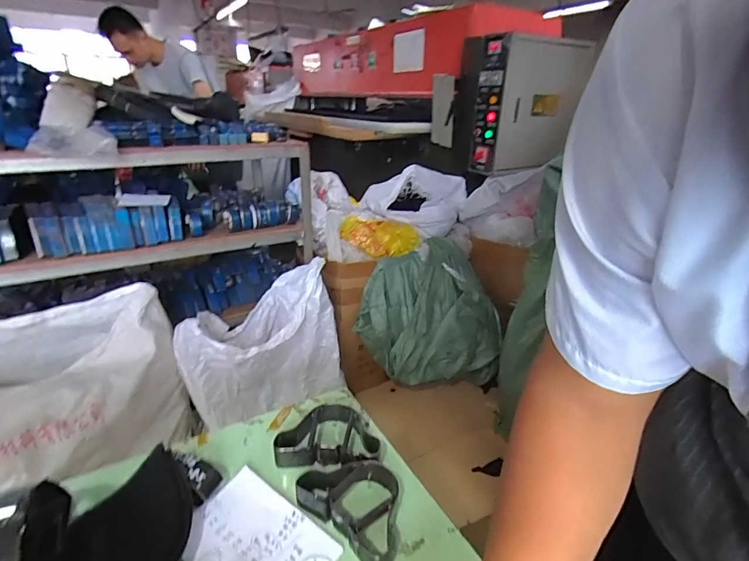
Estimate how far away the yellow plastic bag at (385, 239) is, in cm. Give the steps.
Opposite edges: (340, 233), (421, 243)
True size ≈ 32.5 cm
Apparent size = √((421 - 340)² + (243 - 233)²) = 82 px
Focal length ≈ 410 px
Distance = focal length · true size / apparent size = 410 · 32.5 / 82 = 162.5 cm
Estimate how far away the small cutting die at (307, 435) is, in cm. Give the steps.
Opposite edges: (273, 448), (380, 440)
True size ≈ 13.8 cm
Apparent size = √((380 - 273)² + (448 - 440)²) = 107 px
Distance = focal length · true size / apparent size = 410 · 13.8 / 107 = 52.9 cm
